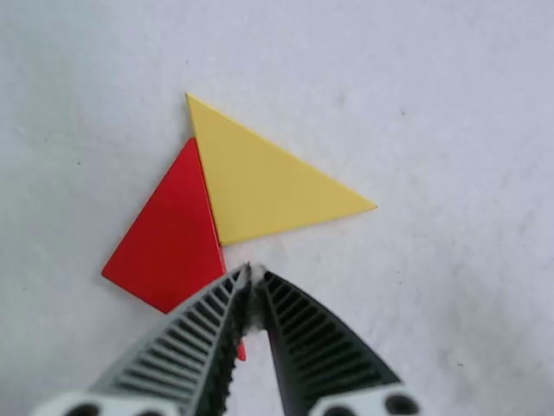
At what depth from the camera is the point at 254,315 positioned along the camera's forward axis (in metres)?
0.12

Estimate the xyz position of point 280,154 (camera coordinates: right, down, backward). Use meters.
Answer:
(0.005, -0.019, -0.156)

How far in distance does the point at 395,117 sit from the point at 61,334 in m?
0.16

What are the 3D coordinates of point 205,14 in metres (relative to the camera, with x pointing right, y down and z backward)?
(-0.026, -0.080, -0.168)

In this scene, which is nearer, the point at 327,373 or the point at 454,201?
the point at 327,373

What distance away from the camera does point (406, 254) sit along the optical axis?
0.528ft

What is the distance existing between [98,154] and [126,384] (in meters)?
0.11

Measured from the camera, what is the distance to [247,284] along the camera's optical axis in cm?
12.2

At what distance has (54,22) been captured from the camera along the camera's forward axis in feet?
0.56

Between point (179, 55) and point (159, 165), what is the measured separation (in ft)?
0.15

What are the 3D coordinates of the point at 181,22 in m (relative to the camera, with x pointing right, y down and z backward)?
(-0.037, -0.077, -0.168)

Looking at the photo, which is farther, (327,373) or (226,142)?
(226,142)

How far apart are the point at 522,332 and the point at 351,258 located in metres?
0.08

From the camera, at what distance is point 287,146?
163 millimetres

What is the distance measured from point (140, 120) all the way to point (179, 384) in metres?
0.11

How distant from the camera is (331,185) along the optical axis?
0.16 metres

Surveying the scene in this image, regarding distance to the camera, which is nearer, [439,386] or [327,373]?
[327,373]

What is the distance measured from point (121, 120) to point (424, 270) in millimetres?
139

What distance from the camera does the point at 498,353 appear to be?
0.16m

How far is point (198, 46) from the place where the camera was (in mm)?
167

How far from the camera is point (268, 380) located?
0.16 meters
